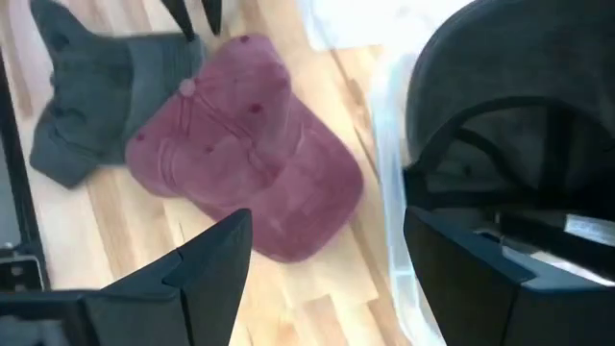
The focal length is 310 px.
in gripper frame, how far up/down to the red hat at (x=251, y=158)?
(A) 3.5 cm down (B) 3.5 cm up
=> A
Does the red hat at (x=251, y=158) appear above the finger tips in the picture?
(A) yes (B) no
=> A
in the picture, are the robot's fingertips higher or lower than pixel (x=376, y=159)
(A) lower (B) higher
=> A
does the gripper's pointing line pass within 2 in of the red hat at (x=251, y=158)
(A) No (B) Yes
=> A
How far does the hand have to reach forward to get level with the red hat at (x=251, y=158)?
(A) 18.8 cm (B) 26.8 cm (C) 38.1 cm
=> A
